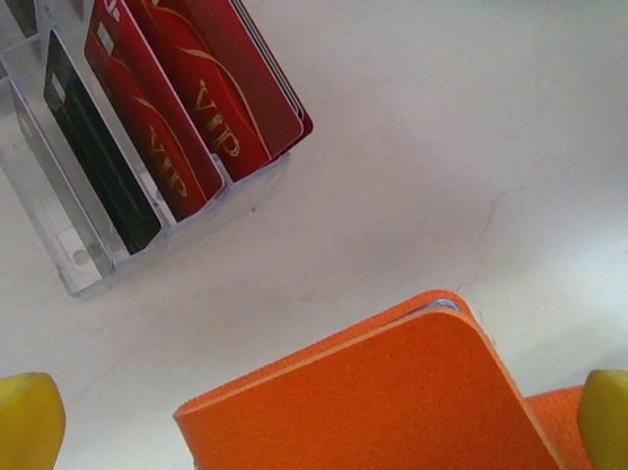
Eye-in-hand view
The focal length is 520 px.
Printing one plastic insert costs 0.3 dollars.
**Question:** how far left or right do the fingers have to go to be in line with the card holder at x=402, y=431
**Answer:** Right: 0.6 in.

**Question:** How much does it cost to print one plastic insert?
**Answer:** 0.3 dollars

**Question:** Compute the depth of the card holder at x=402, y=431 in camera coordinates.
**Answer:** 3.7 in.

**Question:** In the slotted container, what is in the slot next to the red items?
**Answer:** a dark card

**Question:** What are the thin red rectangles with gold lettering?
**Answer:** VIP cards

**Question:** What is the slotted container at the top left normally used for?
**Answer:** holding cards

